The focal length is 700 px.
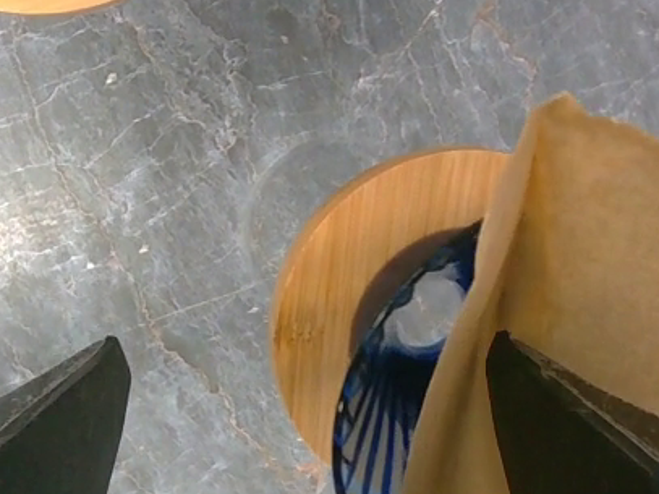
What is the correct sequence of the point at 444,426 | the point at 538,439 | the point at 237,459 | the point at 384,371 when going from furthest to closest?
the point at 237,459 > the point at 384,371 > the point at 444,426 > the point at 538,439

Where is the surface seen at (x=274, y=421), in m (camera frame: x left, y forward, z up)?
(0.027, 0.342, -0.086)

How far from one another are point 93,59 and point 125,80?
15mm

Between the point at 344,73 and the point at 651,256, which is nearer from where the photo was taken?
the point at 651,256

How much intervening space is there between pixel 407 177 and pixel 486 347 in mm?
51

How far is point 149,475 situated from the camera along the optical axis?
1.089ft

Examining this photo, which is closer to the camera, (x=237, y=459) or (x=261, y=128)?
(x=261, y=128)

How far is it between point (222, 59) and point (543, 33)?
14.9cm

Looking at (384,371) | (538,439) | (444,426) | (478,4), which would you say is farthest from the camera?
(478,4)

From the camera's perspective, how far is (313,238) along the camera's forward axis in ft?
0.57

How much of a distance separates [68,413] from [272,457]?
24.8 centimetres

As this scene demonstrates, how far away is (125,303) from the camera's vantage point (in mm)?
311

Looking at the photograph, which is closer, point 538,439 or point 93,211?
point 538,439

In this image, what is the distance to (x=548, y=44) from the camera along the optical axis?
332 mm

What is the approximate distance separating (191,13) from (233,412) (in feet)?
0.60

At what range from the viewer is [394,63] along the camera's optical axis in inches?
12.47

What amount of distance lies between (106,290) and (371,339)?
0.17m

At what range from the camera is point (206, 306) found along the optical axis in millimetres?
320

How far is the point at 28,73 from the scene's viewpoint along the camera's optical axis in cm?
28.1

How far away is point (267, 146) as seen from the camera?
311mm

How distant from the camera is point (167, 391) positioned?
0.33 metres

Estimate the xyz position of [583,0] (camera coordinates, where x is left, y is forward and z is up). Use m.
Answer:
(-0.118, 0.332, 0.114)

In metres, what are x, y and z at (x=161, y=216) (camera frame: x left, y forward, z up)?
(0.074, 0.306, 0.013)
